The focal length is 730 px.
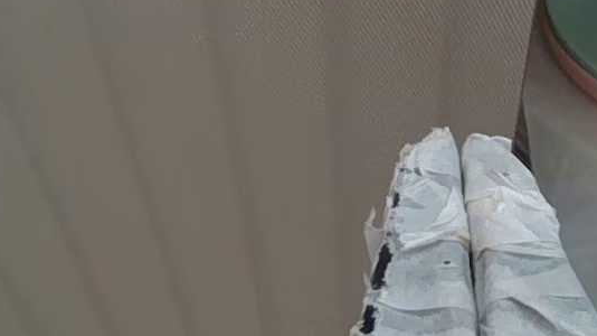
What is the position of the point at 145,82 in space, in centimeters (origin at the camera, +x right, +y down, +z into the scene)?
(-5.4, -3.0, 27.4)

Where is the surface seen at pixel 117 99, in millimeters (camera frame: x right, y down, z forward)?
(-65, -25, 280)

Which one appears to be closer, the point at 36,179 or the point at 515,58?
the point at 515,58

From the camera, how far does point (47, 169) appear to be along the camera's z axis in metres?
0.305

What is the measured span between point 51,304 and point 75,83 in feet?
0.439

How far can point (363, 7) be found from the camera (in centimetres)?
24.9

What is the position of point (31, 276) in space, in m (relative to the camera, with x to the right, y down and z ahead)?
(-0.120, 0.050, 0.349)

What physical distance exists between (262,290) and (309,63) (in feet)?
0.424

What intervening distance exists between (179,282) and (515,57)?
0.186m

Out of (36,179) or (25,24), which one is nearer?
(25,24)

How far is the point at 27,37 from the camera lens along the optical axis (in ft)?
0.869

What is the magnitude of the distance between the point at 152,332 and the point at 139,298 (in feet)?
0.087

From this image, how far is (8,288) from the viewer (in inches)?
14.03

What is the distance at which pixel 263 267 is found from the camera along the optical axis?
0.339 metres

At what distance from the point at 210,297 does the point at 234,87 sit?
0.122 metres

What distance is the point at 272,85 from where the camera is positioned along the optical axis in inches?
10.73

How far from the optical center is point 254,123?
0.935 feet

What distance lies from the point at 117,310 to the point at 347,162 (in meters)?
0.145

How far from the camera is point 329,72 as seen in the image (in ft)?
0.877

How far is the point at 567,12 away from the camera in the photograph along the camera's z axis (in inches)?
17.02

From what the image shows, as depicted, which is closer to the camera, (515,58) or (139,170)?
(515,58)
